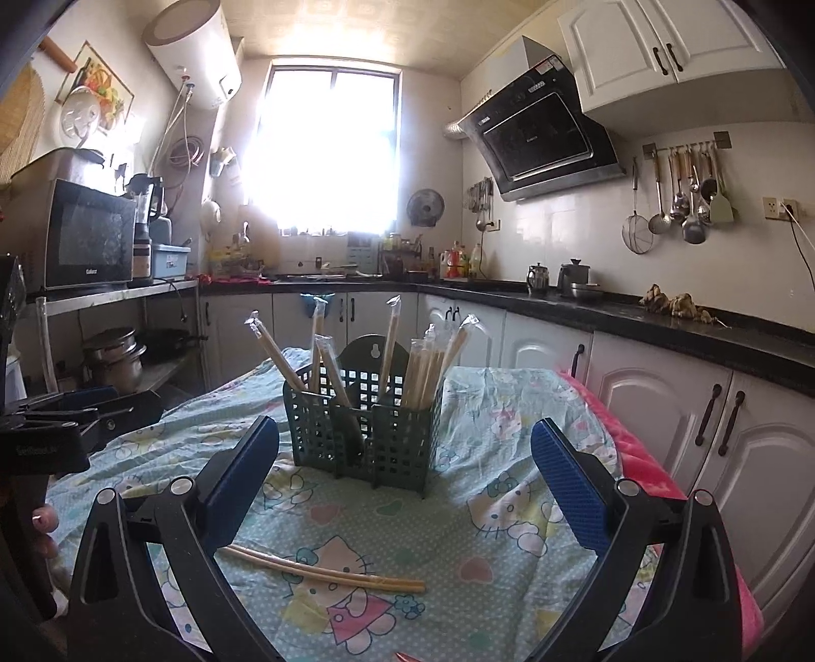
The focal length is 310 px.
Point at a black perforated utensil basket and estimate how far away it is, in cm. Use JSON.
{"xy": [395, 453], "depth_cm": 31.8}
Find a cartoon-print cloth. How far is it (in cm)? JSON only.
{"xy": [499, 559], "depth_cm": 21.6}
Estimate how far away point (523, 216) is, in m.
1.672
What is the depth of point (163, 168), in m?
1.255
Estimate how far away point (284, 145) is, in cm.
193.1
